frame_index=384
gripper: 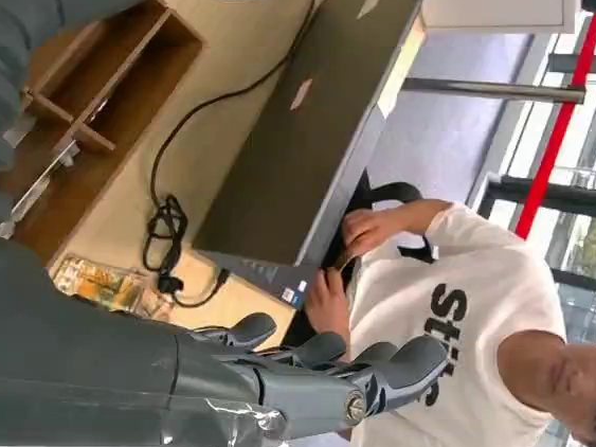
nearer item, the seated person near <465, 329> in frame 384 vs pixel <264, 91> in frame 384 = pixel <264, 91> in frame 384
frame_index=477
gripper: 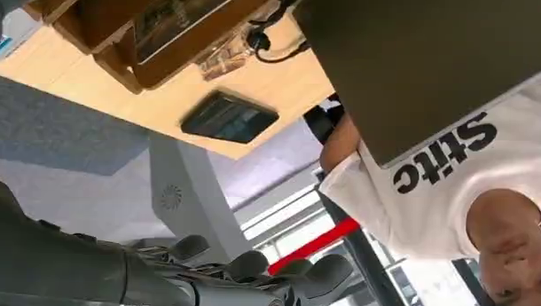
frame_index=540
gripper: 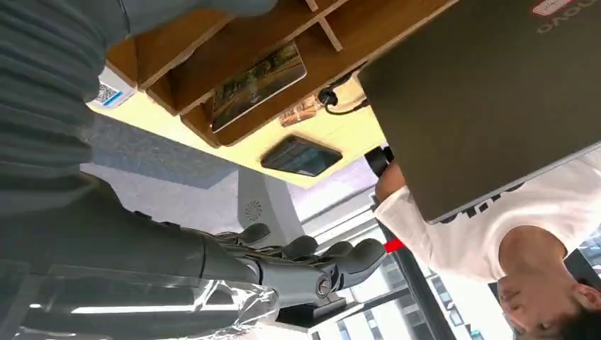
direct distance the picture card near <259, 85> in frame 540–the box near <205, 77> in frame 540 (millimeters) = 45
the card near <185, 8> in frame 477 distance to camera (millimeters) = 170
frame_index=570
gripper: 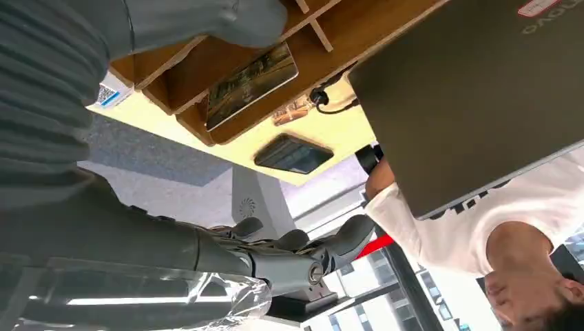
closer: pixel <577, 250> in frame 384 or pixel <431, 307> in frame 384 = pixel <431, 307> in frame 384
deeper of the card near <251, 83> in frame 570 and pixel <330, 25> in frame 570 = pixel <330, 25> in frame 570
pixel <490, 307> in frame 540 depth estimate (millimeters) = 2991
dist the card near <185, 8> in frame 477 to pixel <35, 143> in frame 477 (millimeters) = 1586
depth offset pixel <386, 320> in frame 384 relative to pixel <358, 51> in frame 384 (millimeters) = 595
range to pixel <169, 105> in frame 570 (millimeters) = 182
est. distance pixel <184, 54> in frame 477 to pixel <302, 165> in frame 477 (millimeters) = 3341
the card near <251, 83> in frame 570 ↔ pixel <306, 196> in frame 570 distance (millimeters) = 3022
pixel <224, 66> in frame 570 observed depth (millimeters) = 174
